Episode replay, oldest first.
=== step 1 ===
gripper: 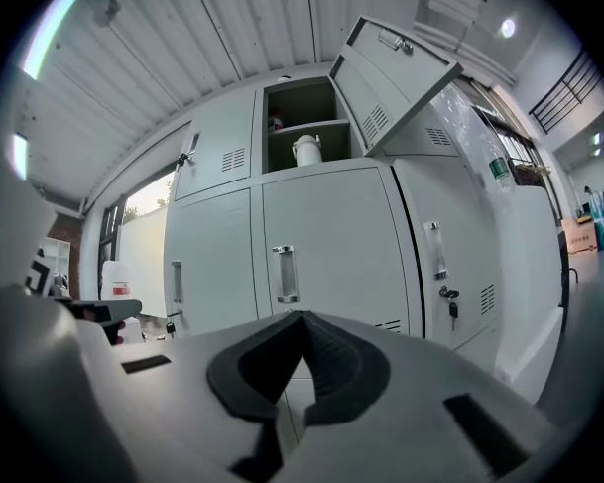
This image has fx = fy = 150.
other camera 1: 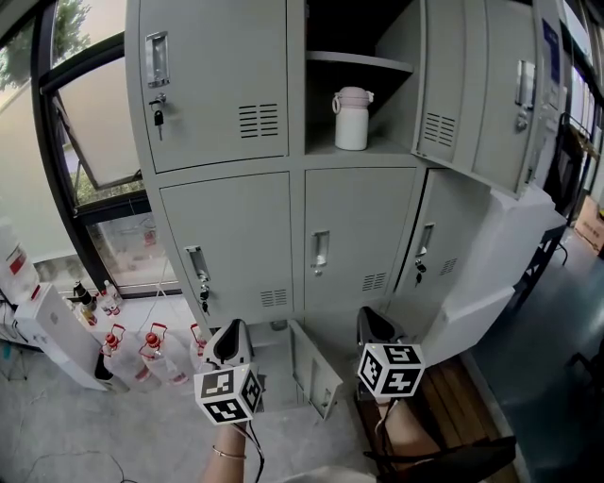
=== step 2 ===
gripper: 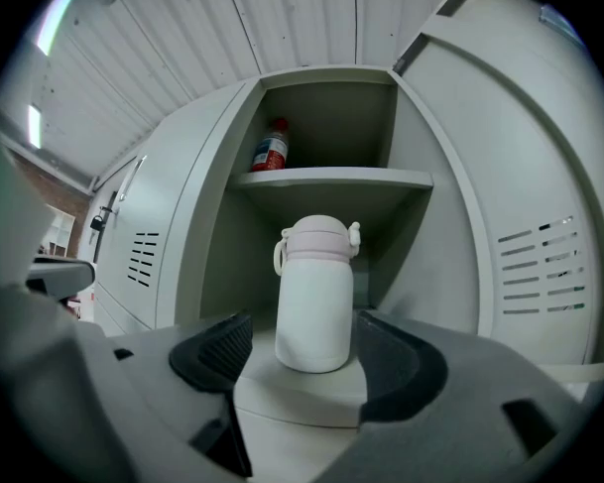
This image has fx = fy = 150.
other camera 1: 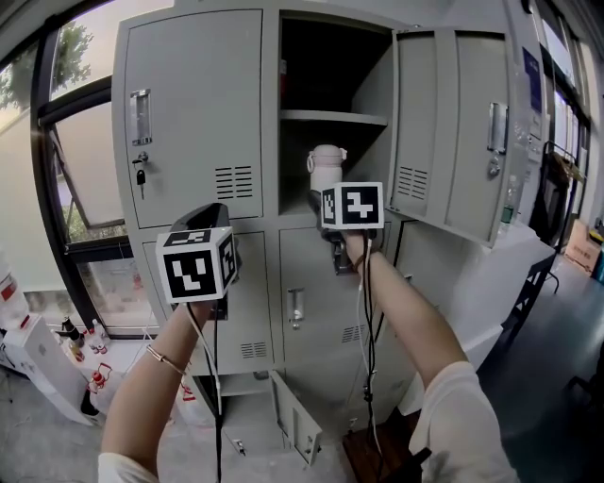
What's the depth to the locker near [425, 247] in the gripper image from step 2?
Around 17.3 centimetres.
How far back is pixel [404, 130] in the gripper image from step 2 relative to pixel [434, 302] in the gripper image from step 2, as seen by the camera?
5.5 centimetres more distance.
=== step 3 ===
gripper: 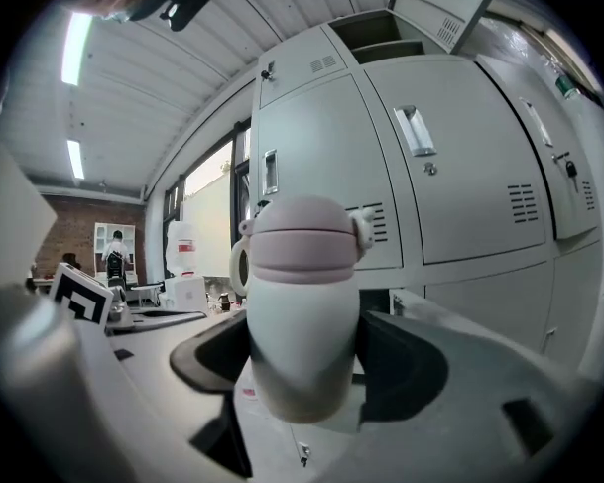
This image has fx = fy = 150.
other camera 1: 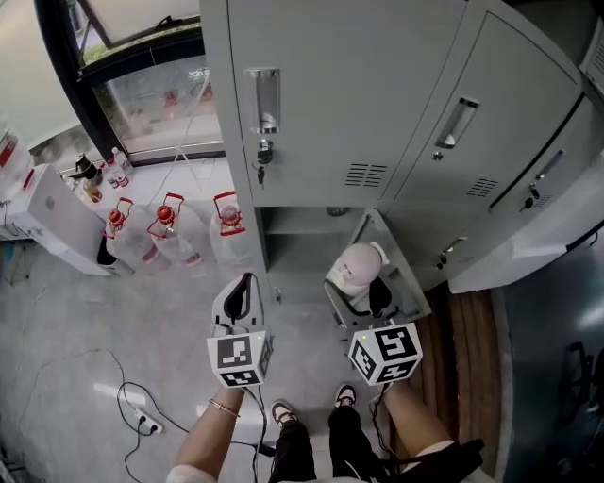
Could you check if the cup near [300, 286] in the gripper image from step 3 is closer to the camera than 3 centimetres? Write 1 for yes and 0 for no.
0
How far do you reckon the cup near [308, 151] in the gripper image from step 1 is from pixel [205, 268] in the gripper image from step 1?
Just about 38.1 centimetres.
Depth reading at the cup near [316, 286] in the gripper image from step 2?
About 11.7 centimetres.
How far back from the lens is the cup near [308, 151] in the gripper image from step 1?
Its depth is about 35.4 centimetres.
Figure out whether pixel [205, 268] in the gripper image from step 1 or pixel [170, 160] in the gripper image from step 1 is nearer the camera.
Pixel [205, 268] in the gripper image from step 1 is nearer.
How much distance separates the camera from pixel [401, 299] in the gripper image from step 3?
Pixel [401, 299] in the gripper image from step 3 sits about 16.6 centimetres away.
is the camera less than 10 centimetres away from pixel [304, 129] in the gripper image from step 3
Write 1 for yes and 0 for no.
0
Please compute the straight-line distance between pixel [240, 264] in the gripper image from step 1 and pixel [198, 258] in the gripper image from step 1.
Approximately 11.7 centimetres.
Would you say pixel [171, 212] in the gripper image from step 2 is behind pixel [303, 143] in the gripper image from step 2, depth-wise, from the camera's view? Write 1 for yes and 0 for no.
0
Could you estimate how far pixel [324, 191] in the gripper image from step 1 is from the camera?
Roughly 29.8 centimetres.
